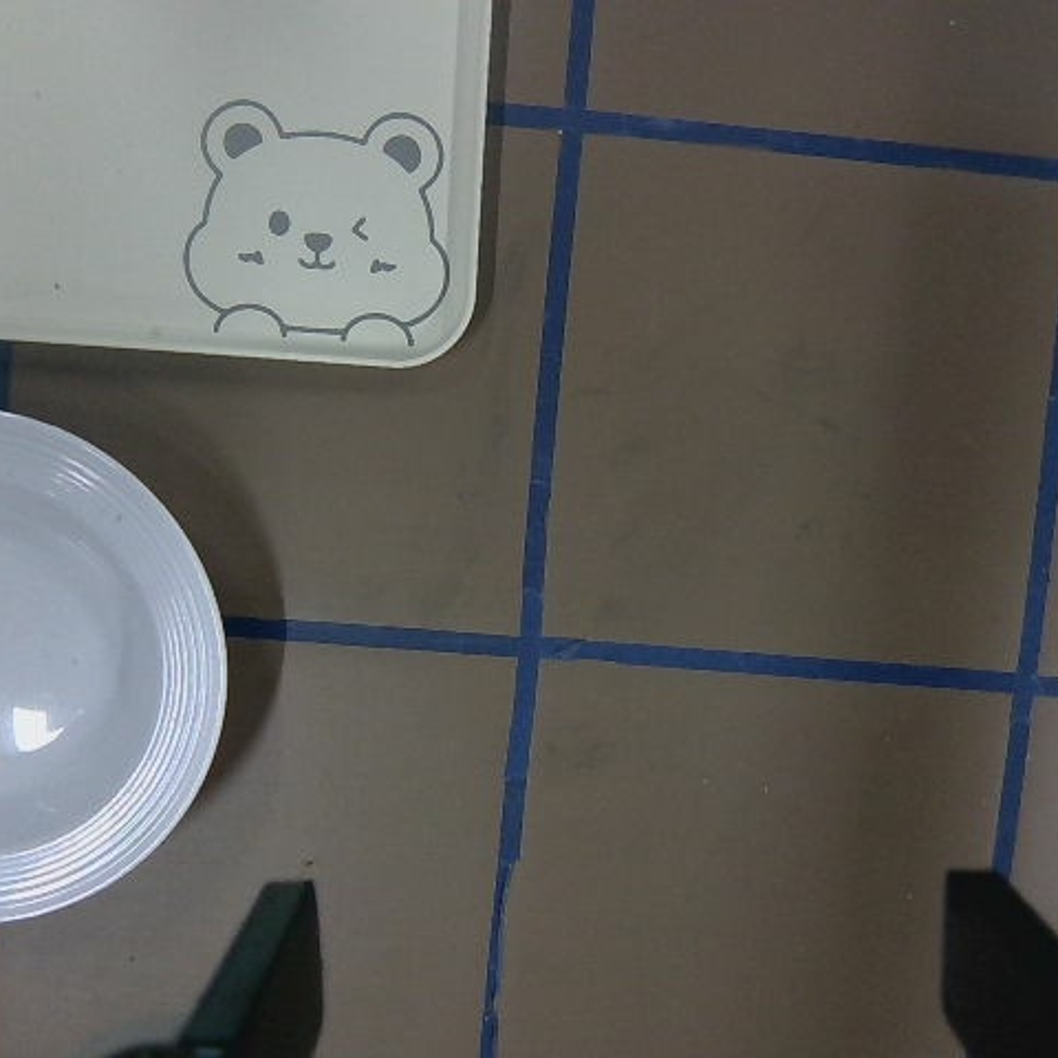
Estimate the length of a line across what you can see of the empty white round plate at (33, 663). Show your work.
Physical size ≈ 21.6 cm
Endpoints: (33, 422), (33, 918)
Size in the image = 918 − 422 = 496 px
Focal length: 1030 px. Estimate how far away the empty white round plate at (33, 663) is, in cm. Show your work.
Distance from the camera = focal length × physical size ÷ size in the image = 1030 × 21.6 ÷ 496 = 44.9 cm
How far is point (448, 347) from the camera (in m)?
0.458
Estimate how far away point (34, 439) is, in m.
0.426
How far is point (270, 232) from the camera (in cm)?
45.4
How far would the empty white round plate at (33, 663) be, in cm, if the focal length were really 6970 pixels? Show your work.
Distance from the camera = focal length × physical size ÷ size in the image = 6970 × 21.6 ÷ 496 = 303.5 cm
